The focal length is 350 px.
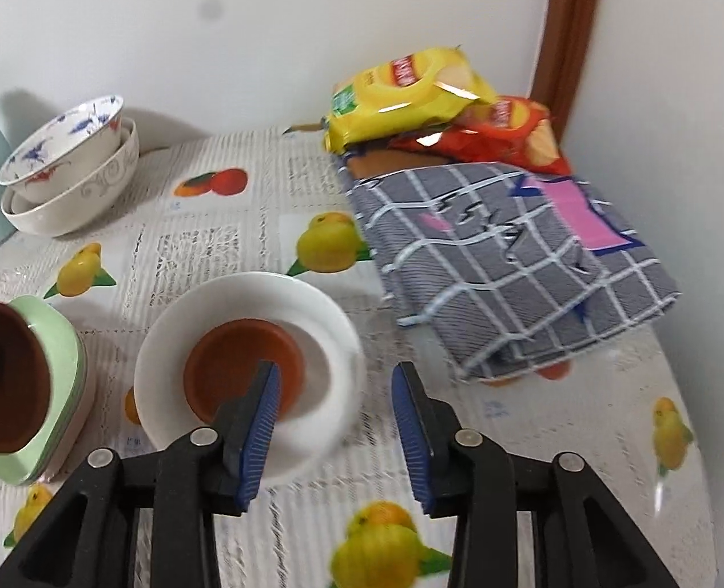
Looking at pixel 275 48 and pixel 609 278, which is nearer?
pixel 609 278

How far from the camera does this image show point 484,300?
0.682ft

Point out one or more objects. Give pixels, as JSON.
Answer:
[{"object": "brown bowl", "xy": [243, 372]}]

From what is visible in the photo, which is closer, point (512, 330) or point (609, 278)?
point (512, 330)

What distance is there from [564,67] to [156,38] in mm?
572

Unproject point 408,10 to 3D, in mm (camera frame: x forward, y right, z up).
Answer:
(342, 68, 361)

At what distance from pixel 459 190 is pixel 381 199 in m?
0.070

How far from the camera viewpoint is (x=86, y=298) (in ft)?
0.803

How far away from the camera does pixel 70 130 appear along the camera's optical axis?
306 millimetres

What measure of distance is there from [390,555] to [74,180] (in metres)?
0.412

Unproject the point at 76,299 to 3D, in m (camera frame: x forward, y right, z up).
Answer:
(0.242, -0.257, -0.008)

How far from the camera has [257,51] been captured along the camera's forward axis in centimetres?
34.7

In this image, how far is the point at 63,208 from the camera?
24.1 cm

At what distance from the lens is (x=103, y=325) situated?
233 mm

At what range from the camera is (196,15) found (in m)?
0.285

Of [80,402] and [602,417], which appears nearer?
[80,402]

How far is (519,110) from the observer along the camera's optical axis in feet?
1.088

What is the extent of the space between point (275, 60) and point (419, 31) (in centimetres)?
19.4
